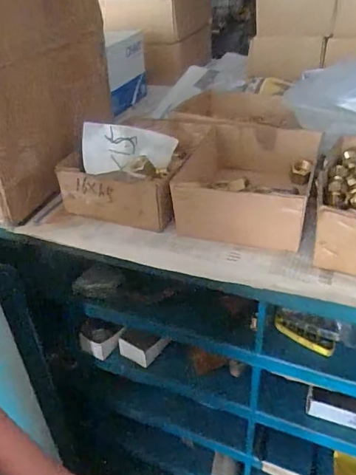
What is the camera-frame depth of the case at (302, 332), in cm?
46.5
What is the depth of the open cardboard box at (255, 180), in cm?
44.4
